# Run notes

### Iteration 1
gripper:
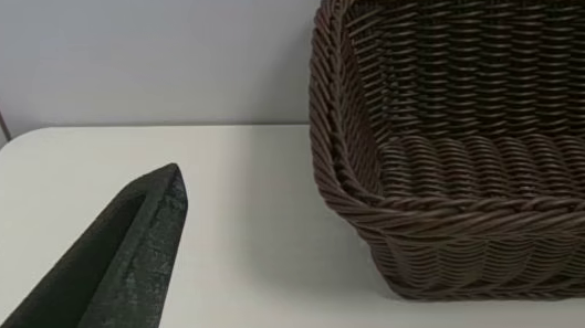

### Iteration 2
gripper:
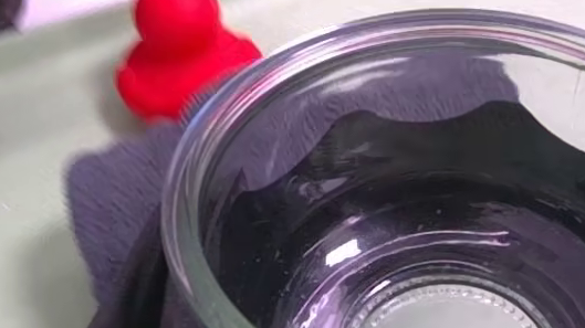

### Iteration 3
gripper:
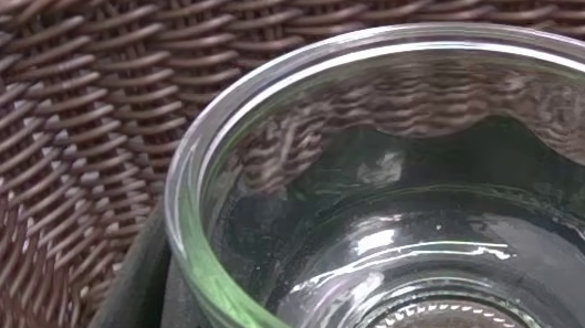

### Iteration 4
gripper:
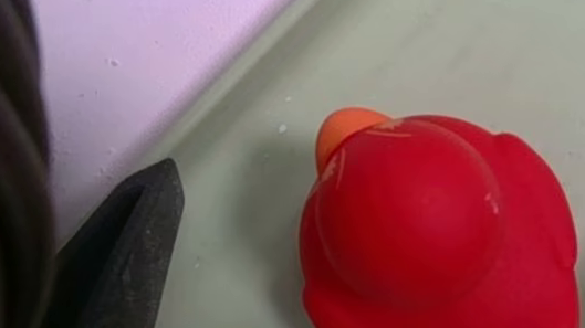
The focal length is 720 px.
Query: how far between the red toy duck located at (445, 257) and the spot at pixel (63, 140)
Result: 8.4cm
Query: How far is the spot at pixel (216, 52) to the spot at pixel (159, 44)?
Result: 1.1cm
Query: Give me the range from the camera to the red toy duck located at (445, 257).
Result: 9.4cm
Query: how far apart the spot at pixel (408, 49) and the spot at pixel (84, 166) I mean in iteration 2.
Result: 8.3cm
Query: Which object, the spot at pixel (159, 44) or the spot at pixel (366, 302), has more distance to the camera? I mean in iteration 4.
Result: the spot at pixel (159, 44)
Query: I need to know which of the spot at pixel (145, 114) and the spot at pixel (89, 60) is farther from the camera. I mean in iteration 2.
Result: the spot at pixel (89, 60)
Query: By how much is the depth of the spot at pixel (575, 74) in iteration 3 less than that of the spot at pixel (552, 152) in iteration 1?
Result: 33.8cm
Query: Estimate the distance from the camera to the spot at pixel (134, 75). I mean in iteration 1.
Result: 49.6cm
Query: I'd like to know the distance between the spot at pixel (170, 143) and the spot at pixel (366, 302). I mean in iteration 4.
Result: 4.6cm
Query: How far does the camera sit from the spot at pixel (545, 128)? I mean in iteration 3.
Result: 12.2cm
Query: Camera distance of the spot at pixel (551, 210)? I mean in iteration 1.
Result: 28.6cm
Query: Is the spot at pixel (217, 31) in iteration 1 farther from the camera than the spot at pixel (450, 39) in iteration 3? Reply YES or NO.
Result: YES
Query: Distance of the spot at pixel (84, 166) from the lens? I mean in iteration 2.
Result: 16.9cm
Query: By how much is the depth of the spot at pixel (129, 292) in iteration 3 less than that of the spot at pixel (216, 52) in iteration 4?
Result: 4.3cm
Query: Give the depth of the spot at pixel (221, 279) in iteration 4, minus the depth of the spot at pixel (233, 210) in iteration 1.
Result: -31.5cm
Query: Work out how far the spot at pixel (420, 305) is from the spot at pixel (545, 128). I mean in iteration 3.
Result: 4.0cm
